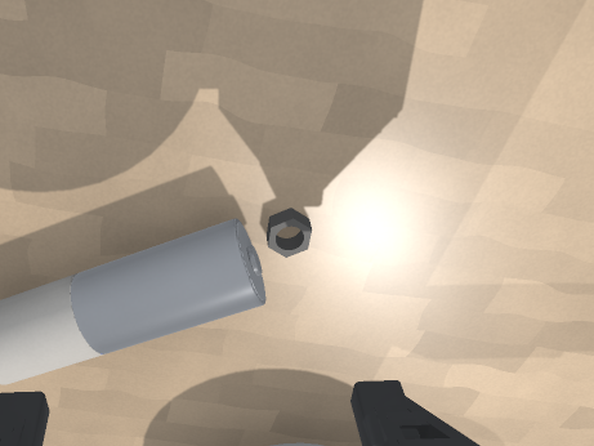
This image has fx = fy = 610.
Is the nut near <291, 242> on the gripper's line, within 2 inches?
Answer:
yep
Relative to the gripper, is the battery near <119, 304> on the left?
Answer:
yep
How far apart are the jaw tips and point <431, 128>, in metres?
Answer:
My estimate: 0.076 metres.
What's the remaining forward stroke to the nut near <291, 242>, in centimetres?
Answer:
3.7 centimetres or so.
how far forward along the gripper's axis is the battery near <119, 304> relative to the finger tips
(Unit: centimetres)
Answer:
Still 2.1 centimetres.
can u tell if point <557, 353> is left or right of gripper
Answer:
Right for point <557, 353>.
